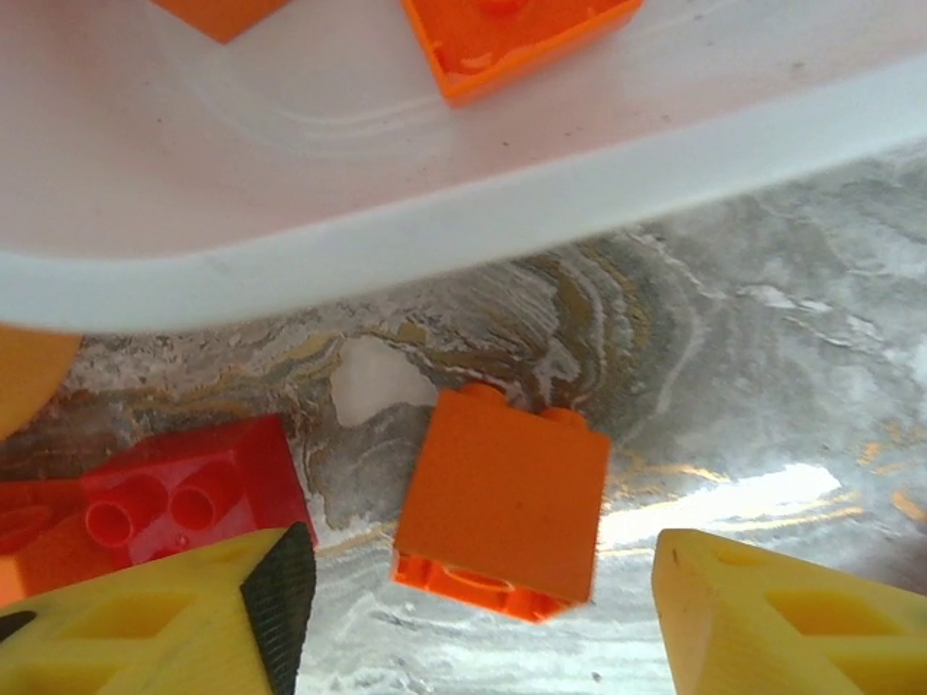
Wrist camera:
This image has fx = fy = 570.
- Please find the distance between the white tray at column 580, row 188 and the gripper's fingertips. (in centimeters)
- Close to 6.8 cm.
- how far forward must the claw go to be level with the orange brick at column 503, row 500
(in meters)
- 0.008 m in the pointing direction.
